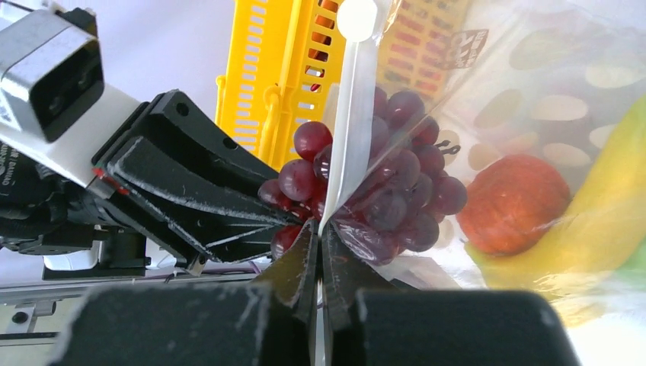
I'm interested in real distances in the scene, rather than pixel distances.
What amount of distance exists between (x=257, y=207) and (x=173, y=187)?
4.7cm

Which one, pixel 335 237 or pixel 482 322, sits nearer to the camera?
pixel 482 322

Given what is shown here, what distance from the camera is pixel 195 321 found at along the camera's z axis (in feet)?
0.10

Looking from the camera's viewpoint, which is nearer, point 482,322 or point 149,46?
point 482,322

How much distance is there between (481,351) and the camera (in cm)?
2.9

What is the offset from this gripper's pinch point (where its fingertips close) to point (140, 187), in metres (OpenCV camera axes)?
(-0.093, -0.014, 0.027)

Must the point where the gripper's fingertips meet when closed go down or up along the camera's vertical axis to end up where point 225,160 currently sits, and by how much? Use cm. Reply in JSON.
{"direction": "up", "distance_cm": 3.1}

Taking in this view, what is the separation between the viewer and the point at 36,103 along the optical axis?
0.14m

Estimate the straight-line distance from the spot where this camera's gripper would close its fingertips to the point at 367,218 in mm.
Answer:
27

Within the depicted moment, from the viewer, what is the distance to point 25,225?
0.23 m

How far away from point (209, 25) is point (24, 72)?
0.61 meters

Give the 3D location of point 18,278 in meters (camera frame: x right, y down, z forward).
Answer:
(-0.650, 0.213, 0.721)

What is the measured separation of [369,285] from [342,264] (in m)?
0.01

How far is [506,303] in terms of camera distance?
0.03 meters

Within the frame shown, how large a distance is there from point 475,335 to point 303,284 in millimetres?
52

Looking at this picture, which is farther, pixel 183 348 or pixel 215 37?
pixel 215 37

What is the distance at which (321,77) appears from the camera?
335mm

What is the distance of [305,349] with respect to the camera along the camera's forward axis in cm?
5.5

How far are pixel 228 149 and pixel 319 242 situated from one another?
0.11 meters

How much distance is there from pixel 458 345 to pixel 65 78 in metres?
0.18

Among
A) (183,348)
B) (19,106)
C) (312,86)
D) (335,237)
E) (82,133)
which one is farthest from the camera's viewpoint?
(312,86)

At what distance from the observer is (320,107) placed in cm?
34.3

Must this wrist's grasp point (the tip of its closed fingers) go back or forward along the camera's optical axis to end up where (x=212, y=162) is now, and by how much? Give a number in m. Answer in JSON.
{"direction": "forward", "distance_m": 0.054}

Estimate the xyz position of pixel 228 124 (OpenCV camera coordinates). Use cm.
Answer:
(-16.1, -10.2, 59.1)

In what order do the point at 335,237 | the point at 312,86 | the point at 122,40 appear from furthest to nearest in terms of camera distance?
1. the point at 122,40
2. the point at 312,86
3. the point at 335,237

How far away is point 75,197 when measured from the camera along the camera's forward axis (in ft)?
0.72

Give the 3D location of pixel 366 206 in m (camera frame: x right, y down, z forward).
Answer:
(0.023, 0.012, 0.158)
